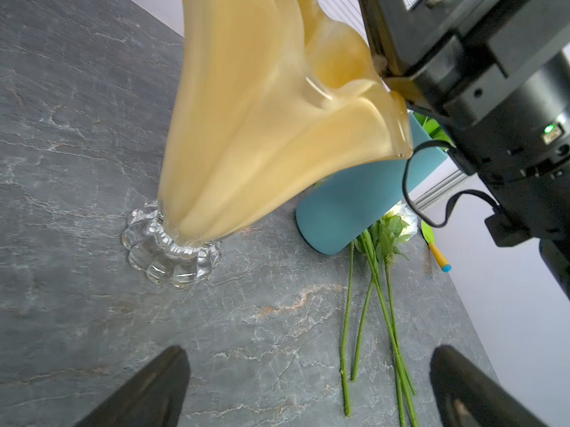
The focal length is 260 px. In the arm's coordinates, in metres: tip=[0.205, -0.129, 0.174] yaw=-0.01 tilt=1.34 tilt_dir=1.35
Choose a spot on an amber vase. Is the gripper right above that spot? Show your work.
Amber vase: at (273, 128)
Spot straight below the gripper: (156, 421)
Offset right in the picture ≈ -0.042 m (as if seen from straight overhead; perspective puts the point's pixel right of the landing spot)
Offset up in the picture ≈ 0.074 m
Picture right, in the arm's axes = (cos(yaw), sin(yaw)) = (cos(-0.01), sin(-0.01)) = (1.000, -0.010)
Picture up, in the arm's axes = (-sin(yaw), cos(yaw)) = (0.010, 1.000)
Move = offset right * picture right + offset up * picture up = -0.042 * (1.000, -0.010) + 0.074 * (0.010, 1.000) = (-0.041, 0.074) m
Goal = tip + move = (0.205, -0.129) + (-0.041, 0.074) = (0.164, -0.055) m
Distance to move = sqrt((-0.041)^2 + 0.074^2) = 0.085 m
Lined up (within 0.02 m)? 0.085 >= 0.02, so no
